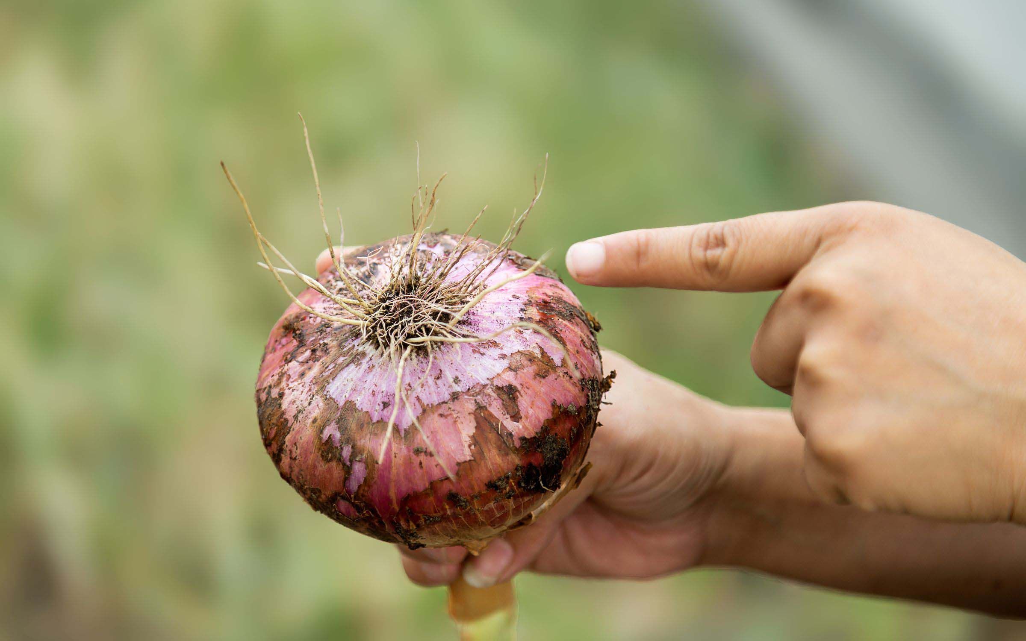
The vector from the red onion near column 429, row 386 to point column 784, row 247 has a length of 11.4 centimetres.
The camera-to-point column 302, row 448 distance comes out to 25.8 centimetres.
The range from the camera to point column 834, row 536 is 37.2 centimetres.
